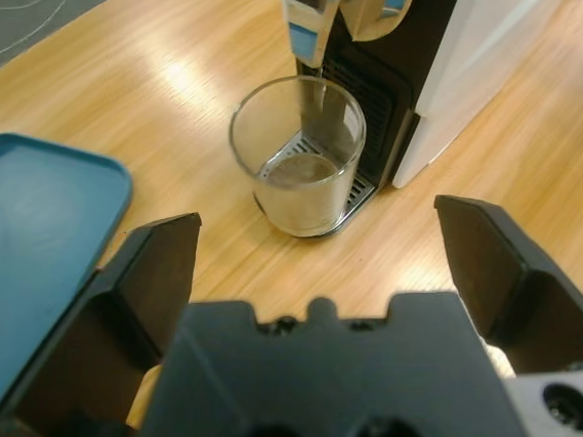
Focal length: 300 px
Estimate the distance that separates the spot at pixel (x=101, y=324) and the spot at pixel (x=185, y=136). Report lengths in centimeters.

25.5 cm or so.

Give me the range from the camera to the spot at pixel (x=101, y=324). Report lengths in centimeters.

7.3 cm.

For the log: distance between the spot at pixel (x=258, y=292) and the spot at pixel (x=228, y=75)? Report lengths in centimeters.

That's roughly 22.8 cm.

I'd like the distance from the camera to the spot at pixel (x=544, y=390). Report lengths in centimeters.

4.2 cm or so.

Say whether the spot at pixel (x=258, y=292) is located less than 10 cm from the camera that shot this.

no

